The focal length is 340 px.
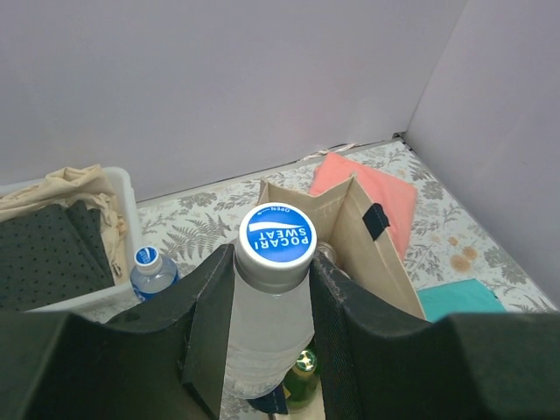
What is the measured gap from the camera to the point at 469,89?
74.0cm

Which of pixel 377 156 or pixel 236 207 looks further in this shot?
pixel 377 156

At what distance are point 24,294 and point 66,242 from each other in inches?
3.80

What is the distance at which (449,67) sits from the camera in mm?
773

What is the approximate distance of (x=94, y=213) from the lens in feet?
2.057

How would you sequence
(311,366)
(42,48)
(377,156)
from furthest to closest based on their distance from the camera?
(377,156) → (42,48) → (311,366)

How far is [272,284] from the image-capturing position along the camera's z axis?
13.0 cm

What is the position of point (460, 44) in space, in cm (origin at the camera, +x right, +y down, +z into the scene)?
(40.5, -36.4, 73.1)

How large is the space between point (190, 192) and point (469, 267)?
605mm

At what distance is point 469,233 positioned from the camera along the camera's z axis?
74.0cm

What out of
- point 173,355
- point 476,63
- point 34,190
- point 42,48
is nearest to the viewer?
point 173,355

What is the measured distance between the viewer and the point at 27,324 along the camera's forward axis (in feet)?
0.109

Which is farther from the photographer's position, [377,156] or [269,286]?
[377,156]

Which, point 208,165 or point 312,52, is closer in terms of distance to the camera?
point 312,52

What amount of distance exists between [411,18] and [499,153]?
13.05 inches

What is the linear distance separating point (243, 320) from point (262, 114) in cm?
60.5

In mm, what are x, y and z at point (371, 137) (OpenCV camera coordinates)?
(266, -203, 926)

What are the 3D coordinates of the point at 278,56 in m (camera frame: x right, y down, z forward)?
(0.010, -0.288, 0.628)

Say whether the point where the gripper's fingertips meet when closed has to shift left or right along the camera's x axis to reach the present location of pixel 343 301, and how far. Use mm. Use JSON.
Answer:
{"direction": "right", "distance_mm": 19}

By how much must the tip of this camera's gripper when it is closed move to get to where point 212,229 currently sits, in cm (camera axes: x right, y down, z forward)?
(-12.3, 1.6, 55.2)

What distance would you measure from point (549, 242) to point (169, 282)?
711 millimetres

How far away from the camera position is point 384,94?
2.671 feet

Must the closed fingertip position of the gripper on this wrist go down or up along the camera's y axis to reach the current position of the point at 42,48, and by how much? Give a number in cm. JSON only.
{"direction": "up", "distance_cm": 24.7}

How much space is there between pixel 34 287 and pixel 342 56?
27.19 inches

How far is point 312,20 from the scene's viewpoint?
600 millimetres

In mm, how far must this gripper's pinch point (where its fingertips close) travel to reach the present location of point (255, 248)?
26

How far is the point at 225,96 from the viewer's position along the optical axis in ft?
2.122
